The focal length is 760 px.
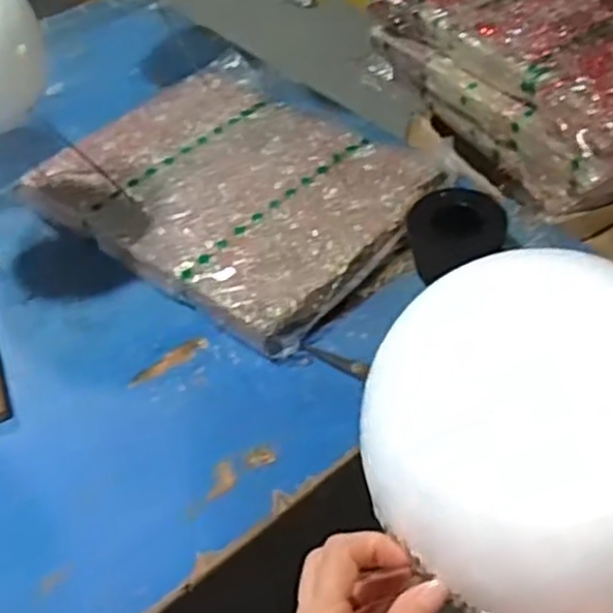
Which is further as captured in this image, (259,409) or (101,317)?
(101,317)

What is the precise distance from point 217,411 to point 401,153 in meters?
0.429

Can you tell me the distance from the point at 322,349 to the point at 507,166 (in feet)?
1.482

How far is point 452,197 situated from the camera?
35.31 inches

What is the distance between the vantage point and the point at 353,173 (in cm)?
99.9

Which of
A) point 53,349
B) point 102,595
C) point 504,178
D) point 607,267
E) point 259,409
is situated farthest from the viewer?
point 504,178

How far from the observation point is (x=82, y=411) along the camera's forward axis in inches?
33.80

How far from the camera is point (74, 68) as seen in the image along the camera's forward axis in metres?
1.435

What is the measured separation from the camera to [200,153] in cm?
108.6

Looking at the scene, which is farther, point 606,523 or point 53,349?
point 53,349

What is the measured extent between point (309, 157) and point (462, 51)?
0.306 meters

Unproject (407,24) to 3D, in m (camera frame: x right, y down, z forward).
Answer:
(0.163, -0.456, 1.199)

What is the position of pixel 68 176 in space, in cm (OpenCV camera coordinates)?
(-32.9, -18.3, 109.0)

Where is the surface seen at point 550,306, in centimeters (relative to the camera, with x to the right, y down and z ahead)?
(11.4, 0.0, 34.8)

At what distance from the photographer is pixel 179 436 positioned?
81.5 cm

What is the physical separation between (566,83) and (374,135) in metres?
0.289

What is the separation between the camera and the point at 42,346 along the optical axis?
933 mm

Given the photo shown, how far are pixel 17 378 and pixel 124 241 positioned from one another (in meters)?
0.210

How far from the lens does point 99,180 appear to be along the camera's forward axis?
1070mm

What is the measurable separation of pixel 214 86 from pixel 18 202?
1.153 feet

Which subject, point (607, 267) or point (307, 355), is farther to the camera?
point (307, 355)

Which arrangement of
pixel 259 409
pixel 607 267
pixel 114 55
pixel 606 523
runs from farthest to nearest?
pixel 114 55 > pixel 259 409 > pixel 607 267 > pixel 606 523

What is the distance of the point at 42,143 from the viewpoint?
1.281m
